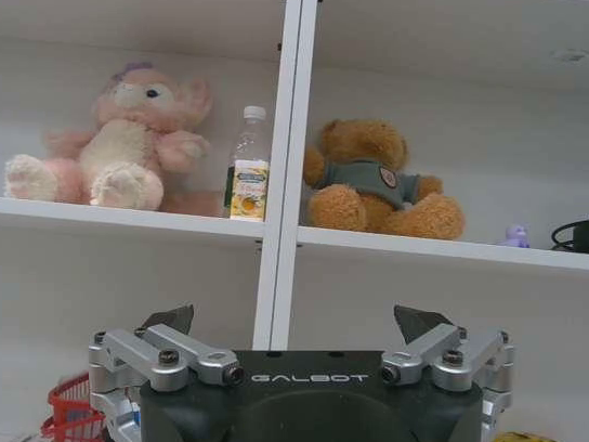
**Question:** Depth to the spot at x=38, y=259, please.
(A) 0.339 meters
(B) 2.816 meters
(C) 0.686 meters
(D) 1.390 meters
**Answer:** (C)

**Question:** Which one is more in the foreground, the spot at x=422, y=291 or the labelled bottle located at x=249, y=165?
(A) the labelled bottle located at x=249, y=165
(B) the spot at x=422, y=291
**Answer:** (A)

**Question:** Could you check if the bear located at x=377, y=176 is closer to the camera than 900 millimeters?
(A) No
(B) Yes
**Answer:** (B)

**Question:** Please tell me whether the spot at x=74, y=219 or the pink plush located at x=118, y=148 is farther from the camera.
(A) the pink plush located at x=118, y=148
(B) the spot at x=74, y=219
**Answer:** (A)

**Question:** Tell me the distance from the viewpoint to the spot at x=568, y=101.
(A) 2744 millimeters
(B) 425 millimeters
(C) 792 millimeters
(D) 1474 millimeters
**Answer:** (C)

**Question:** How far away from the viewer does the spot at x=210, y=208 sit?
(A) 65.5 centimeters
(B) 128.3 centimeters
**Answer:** (A)

